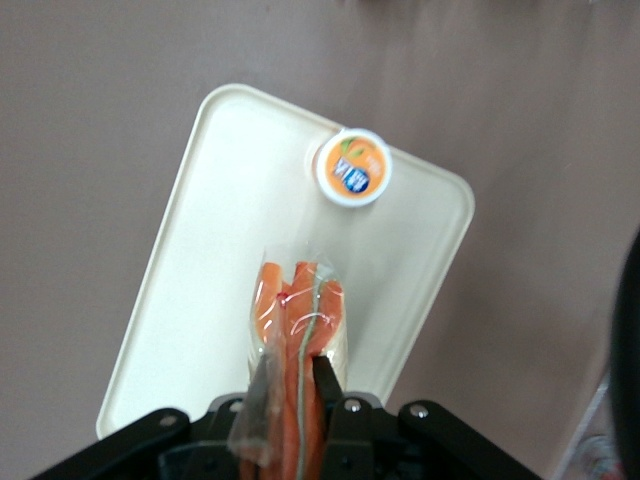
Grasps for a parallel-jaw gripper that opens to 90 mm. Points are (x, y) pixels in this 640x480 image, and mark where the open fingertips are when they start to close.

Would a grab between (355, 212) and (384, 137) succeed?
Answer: Yes

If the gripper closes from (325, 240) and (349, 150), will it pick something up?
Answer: No

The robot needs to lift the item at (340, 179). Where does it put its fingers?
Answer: [[340, 213], [354, 118]]

